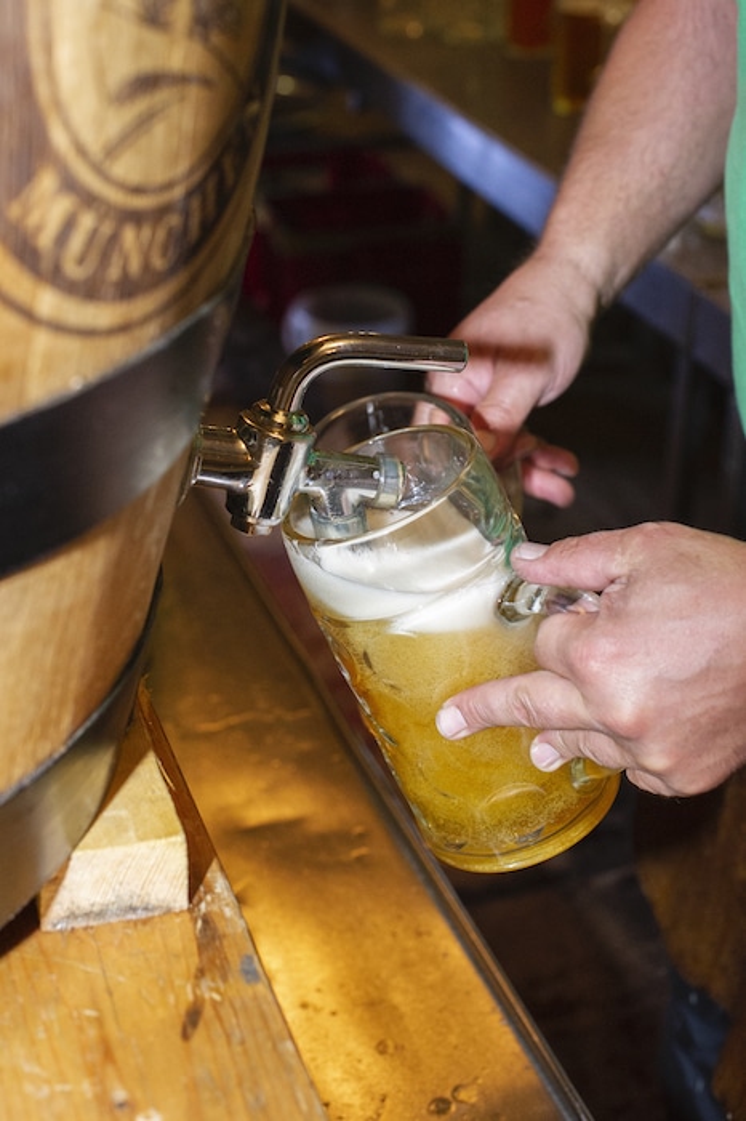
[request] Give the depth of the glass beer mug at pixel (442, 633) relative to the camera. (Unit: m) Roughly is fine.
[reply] 0.78 metres
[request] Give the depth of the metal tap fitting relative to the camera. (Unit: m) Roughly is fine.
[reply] 0.72 metres
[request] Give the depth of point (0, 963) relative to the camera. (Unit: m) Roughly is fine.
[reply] 0.76 metres
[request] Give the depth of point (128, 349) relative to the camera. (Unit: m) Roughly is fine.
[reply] 0.60 metres
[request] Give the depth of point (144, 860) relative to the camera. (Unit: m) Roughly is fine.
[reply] 0.76 metres
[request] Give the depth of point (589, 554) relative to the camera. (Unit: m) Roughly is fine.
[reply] 0.79 metres
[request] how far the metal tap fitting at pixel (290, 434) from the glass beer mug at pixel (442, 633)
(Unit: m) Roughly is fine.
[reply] 0.11 metres
